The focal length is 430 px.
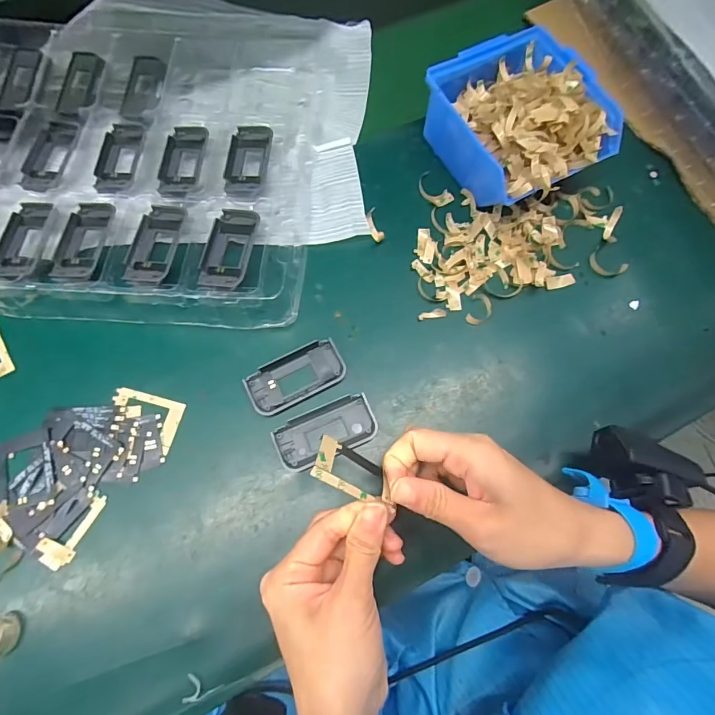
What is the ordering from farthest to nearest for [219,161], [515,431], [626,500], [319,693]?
[219,161] > [515,431] > [626,500] > [319,693]

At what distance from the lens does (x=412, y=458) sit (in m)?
0.267

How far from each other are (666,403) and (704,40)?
30.3 cm

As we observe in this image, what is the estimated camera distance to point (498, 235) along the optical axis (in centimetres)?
38.5

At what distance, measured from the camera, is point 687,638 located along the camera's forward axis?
0.779ft

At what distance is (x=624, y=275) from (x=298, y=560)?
0.354 m

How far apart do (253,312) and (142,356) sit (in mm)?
96

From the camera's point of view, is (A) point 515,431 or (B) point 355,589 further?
(A) point 515,431

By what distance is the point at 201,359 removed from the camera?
1.133 feet

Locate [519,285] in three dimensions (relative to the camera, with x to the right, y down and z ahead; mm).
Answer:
(139, -62, 369)

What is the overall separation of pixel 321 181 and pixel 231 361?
0.184 m

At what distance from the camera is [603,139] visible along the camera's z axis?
0.363 metres

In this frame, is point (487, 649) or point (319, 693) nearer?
point (319, 693)

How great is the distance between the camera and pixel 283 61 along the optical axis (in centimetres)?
43.6

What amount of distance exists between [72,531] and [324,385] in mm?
205

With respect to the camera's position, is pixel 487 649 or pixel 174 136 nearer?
pixel 487 649

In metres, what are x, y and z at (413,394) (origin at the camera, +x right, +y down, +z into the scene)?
(0.044, 0.029, 0.344)

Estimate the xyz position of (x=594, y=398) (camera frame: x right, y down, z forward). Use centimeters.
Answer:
(19.3, 3.3, 35.2)

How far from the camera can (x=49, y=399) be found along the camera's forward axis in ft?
1.078

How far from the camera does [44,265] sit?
348 mm

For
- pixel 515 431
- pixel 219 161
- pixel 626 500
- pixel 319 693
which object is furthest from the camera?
pixel 219 161

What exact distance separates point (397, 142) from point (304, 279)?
174 mm

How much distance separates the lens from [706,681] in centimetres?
21.1
